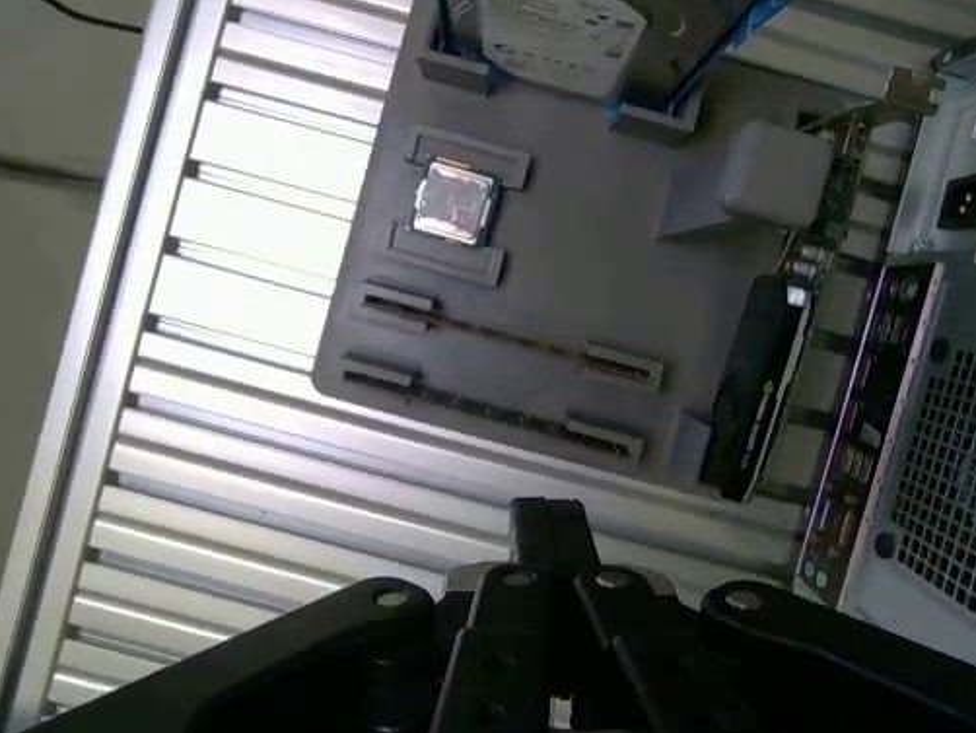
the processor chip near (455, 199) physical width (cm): 3.6
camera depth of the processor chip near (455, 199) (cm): 35.9
